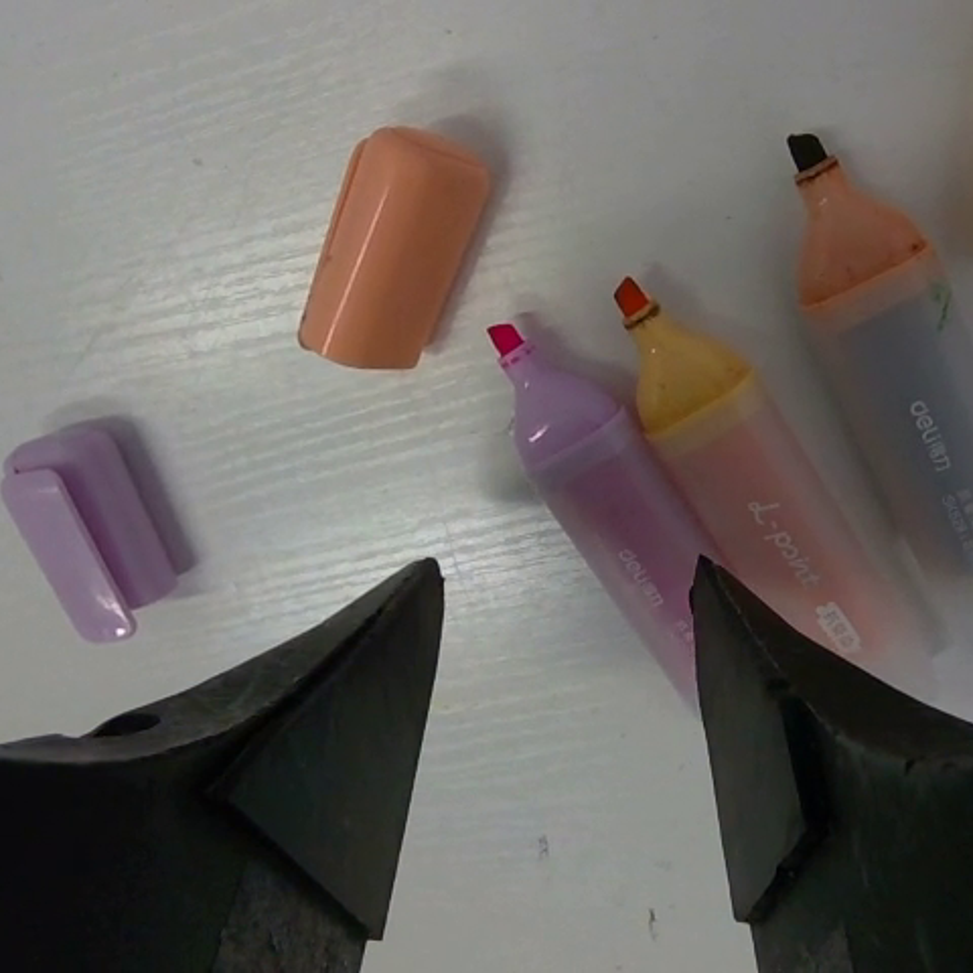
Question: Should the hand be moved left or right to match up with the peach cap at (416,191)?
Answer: left

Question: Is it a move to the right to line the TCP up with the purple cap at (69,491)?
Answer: nope

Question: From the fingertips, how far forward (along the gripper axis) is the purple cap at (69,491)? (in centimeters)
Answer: 2.1 cm

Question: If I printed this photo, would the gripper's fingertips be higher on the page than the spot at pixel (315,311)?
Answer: nope

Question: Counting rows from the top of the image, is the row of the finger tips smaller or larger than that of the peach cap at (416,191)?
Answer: larger

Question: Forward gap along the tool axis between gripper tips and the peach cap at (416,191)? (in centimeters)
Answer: 3.6 cm

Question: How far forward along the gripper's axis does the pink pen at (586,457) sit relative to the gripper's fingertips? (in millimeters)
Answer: 17 mm

